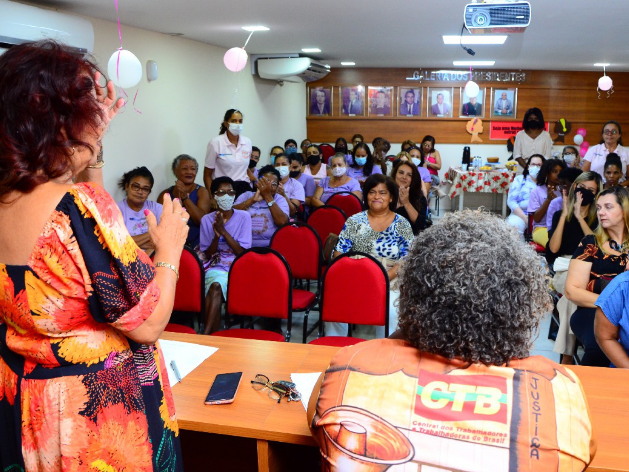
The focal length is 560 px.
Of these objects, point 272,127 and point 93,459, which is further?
point 272,127

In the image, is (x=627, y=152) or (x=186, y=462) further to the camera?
(x=627, y=152)

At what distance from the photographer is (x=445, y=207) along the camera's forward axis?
1163cm

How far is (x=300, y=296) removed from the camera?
392 centimetres

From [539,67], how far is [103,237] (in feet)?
37.6

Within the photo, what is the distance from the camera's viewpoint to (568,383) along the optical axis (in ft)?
3.56

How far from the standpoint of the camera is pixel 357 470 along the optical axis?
1.07 metres

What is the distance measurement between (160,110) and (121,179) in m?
1.19

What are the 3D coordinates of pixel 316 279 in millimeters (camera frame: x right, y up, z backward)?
(20, -339, -4371)

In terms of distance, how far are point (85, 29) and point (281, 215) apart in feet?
7.62

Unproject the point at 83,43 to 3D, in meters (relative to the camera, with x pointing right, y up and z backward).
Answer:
(-1.99, 1.65, -4.82)

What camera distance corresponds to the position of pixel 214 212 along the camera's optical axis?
14.9 ft

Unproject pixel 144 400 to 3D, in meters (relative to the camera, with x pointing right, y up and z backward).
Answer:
(-0.40, -0.39, -1.33)

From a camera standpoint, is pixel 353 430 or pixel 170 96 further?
pixel 170 96

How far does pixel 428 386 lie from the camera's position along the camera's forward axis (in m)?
1.08

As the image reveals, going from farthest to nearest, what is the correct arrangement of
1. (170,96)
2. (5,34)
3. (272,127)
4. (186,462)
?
1. (272,127)
2. (170,96)
3. (5,34)
4. (186,462)

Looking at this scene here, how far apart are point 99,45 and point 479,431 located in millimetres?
5534

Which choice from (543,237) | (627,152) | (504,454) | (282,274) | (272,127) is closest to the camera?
(504,454)

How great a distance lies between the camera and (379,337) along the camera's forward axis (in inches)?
133

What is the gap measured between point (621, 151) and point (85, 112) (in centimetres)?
839

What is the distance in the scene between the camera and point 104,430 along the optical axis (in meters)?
1.26

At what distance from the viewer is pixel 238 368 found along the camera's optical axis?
6.44 ft

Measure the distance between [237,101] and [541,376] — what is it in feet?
27.1
